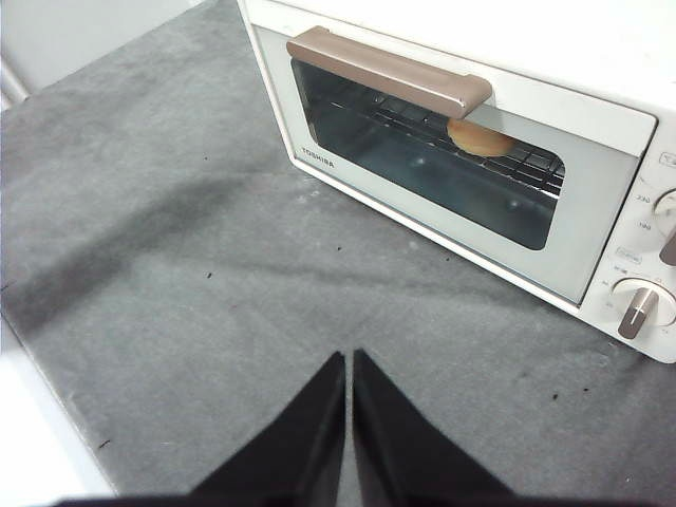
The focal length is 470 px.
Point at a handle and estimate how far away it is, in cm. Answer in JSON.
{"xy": [449, 94], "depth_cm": 25.1}
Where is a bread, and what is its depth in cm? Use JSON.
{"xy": [472, 137], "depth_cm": 32.9}
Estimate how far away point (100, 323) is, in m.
0.433
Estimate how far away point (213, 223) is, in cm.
49.1
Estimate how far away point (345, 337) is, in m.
0.387
